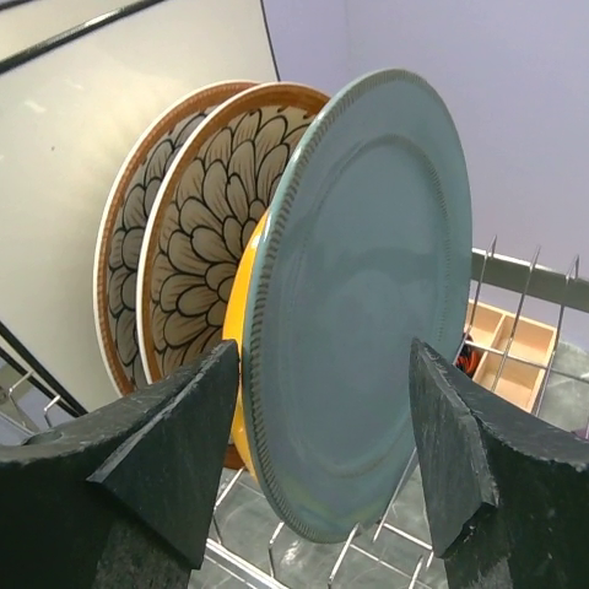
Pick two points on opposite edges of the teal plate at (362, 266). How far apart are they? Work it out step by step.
True span ≈ 19.8 cm
Edge pixels: (312, 541), (401, 70)
Span in the image = √((401 − 312)² + (541 − 70)²) = 479 px
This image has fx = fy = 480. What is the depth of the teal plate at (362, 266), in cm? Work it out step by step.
Depth = focal length × true span ÷ span in the image = 480 × 19.8 ÷ 479 = 19.8 cm
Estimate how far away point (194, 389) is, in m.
0.104
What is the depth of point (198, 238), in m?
0.231
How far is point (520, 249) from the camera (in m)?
0.711
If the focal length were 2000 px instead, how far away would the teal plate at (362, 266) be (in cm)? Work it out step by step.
Depth = focal length × true span ÷ span in the image = 2000 × 19.8 ÷ 479 = 82.7 cm
